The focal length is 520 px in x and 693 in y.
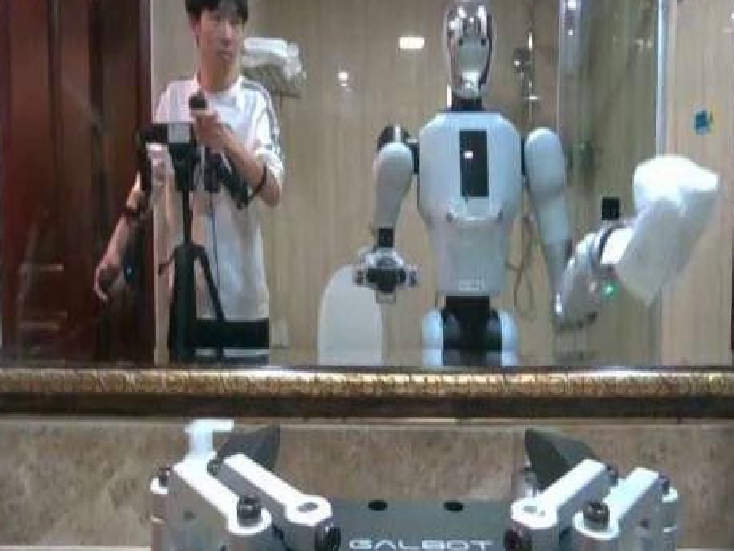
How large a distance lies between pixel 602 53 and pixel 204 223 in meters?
1.973

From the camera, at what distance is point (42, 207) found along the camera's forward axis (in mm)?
1998

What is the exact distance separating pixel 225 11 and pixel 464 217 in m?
1.337

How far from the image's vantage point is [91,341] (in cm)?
200.5

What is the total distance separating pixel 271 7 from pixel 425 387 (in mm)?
2852

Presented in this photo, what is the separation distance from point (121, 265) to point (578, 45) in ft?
7.002

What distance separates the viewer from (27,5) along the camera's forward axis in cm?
196.2

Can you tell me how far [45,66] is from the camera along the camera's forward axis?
1.973 m

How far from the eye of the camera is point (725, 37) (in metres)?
1.915

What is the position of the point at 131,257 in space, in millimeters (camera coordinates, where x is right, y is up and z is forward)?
(-766, 46, 1676)

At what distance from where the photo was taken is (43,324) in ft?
6.625

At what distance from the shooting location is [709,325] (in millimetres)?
1971

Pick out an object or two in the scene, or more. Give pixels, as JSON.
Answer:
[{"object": "mirror", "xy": [3, 168]}]

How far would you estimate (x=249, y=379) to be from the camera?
2.129 ft

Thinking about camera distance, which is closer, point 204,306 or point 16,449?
point 16,449

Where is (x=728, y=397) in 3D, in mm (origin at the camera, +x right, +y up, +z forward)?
(461, -117, 643)

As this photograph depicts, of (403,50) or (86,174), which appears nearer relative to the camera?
(86,174)

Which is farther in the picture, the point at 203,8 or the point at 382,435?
the point at 203,8
